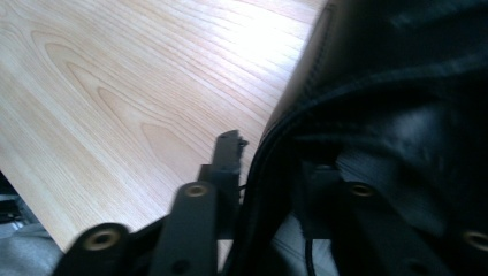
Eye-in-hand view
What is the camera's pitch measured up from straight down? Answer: 20 degrees
